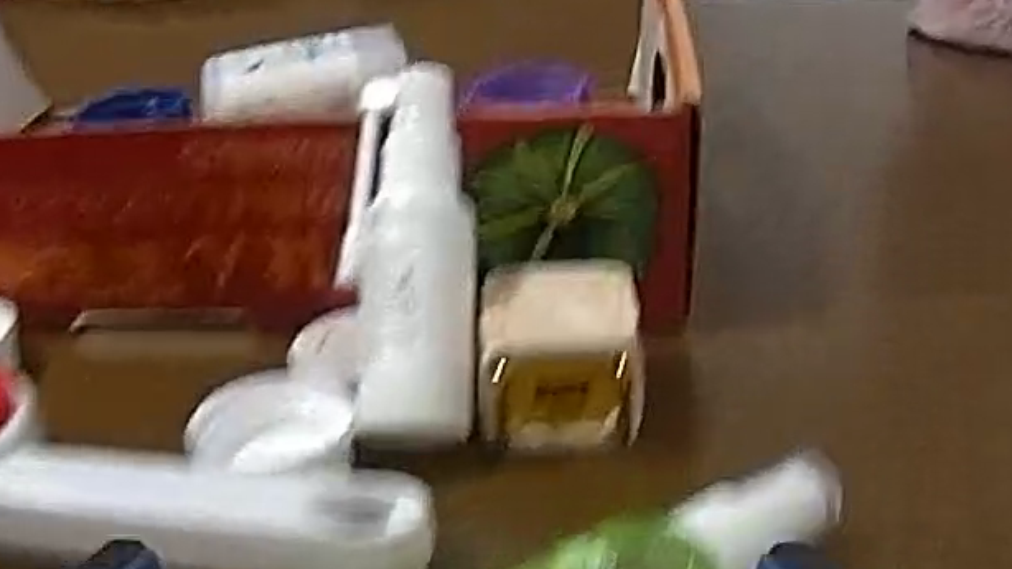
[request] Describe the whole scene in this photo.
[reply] A blurry view shows a brown surface with a red box that has a round green design on its front. White bottles and containers, along with a squarish container with a pale top and gold-brown front, stand or lie around it. Blue and purple items and a white container show above the box's front edge, and something bright green is at the bottom.
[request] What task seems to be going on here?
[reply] Possibly sorting or tidying small containers; it isn't clear.
[request] Set the gripper width for the object located at (561, 358): how wide is it (inches)? Return JSON.
[reply] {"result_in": 1.6}
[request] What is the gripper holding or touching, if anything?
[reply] Nothing that can be clearly seen; only dark tips show at the bottom edge.
